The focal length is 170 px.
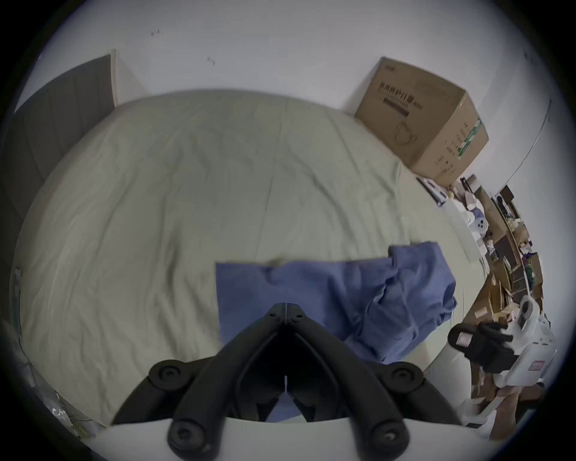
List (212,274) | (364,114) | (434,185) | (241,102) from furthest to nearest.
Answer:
(364,114) > (434,185) > (241,102) > (212,274)

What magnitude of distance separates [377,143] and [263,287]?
0.806 metres

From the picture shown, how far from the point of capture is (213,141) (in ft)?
1.069

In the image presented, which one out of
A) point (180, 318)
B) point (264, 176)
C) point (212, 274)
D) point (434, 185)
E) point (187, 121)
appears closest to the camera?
point (180, 318)

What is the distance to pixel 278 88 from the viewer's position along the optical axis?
71.3 centimetres

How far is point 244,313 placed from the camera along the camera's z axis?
0.546 ft

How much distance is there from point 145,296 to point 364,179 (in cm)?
47.8

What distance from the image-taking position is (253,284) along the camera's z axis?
0.612ft

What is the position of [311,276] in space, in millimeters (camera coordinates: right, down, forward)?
(29, 57, 209)

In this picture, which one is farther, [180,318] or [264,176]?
[264,176]

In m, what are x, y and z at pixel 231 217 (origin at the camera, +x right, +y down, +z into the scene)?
(-0.080, -0.019, 0.230)

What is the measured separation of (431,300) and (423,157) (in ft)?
2.194

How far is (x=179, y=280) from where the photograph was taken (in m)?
0.165

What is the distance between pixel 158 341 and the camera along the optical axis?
119 millimetres

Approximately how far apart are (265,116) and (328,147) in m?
0.238

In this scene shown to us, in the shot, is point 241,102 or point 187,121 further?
point 241,102

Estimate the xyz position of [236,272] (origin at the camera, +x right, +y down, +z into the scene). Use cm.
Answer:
(-6.1, 4.8, 19.0)

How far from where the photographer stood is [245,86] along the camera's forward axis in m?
0.668

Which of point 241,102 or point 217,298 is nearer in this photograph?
point 217,298

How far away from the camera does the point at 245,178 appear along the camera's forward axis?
11.07 inches

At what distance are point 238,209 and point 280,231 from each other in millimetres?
69

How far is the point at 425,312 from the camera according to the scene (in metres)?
0.192

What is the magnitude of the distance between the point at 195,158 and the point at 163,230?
0.168 m
